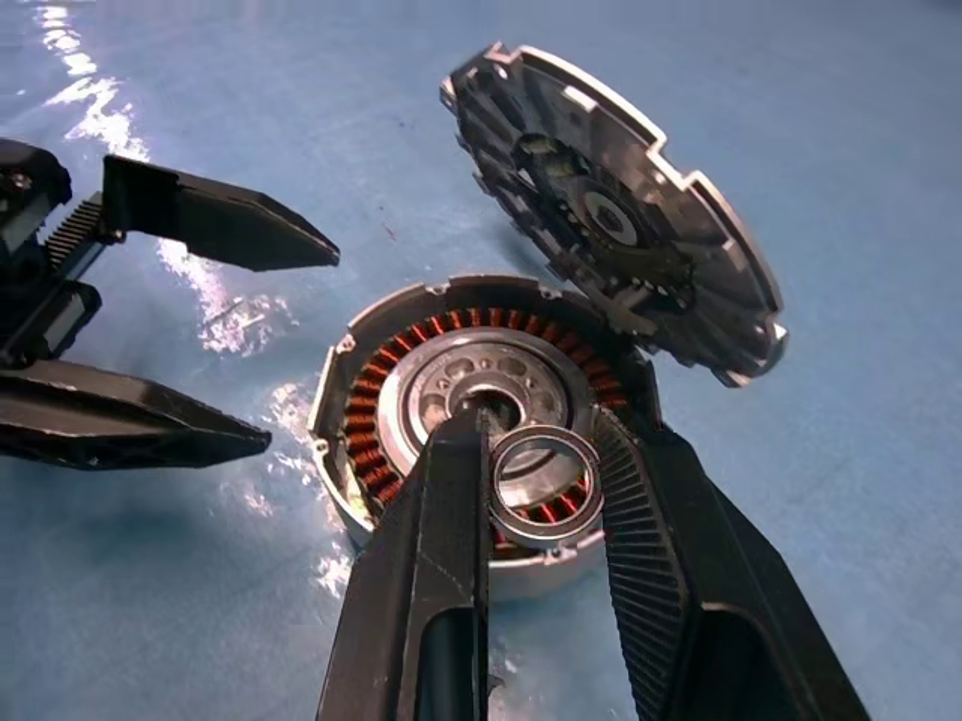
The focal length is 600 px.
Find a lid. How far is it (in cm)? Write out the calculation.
Pixel: (647, 236)
Edge pixels: (472, 58), (766, 370)
Size in pixels = √((766 - 472)² + (370 - 58)²) = 429 px
Actual size ≈ 8.6 cm
Depth = focal length × actual size / size in pixels = 600 × 8.6 / 429 = 12.0 cm
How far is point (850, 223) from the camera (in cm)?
26.4
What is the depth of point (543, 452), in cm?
15.1
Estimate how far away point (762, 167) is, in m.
0.28
